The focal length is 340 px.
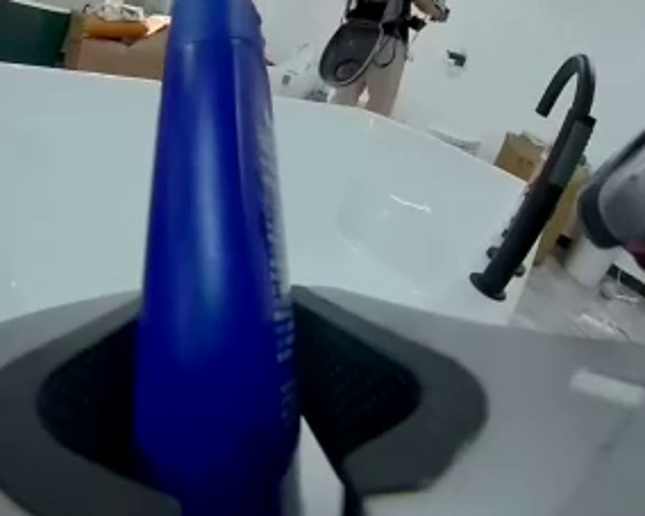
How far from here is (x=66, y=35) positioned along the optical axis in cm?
177.8

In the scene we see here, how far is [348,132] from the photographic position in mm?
1229

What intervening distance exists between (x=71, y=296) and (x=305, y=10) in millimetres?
4429

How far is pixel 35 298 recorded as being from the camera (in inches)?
22.71

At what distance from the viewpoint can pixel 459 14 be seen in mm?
2743

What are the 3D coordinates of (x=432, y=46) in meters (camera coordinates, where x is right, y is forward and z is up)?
(1.209, 2.999, 1.966)

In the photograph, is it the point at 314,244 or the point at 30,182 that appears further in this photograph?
the point at 314,244

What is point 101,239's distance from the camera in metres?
0.662

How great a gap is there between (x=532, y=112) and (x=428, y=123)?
0.973m

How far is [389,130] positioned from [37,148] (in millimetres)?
1172

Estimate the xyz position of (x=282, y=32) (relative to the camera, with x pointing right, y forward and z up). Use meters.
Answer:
(-0.401, 3.791, 2.878)

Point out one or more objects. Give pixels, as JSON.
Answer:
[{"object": "bottle", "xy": [214, 278]}]

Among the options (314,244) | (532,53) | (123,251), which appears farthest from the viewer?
(532,53)

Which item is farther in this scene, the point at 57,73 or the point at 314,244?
the point at 314,244

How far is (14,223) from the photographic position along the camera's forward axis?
50.0 centimetres

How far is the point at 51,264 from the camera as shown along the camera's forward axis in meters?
0.596

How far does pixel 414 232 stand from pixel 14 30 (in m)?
2.821

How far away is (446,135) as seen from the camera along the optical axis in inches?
95.31
